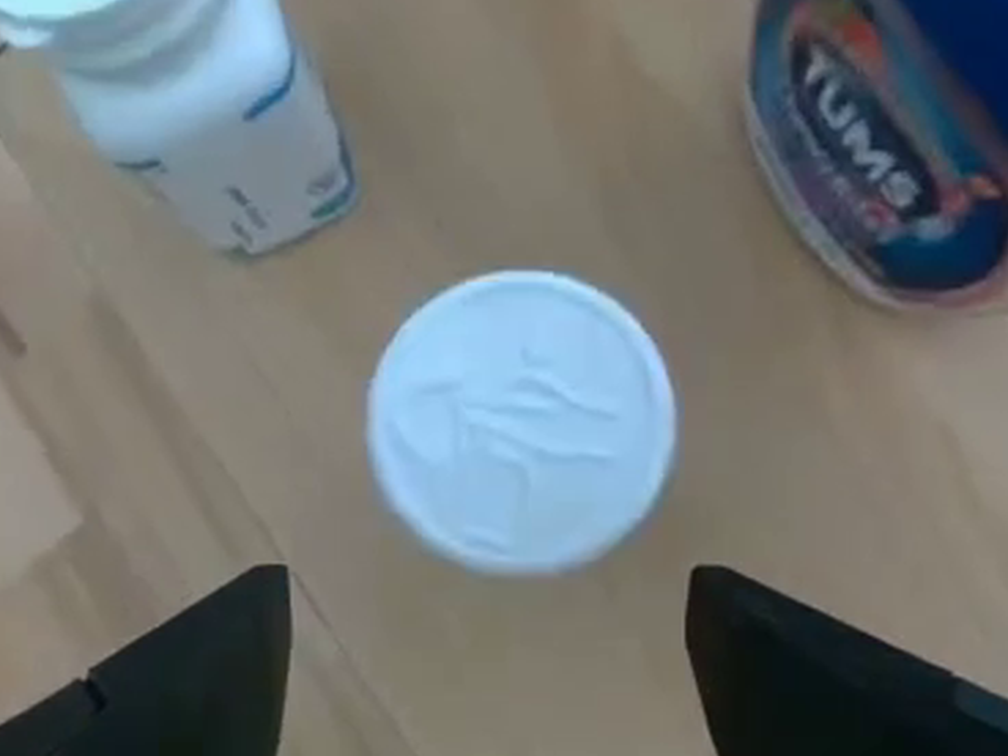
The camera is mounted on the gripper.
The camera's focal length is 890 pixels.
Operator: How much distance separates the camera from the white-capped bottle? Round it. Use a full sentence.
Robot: The white-capped bottle is at a depth of 0.11m.
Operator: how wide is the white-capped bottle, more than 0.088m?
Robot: No.
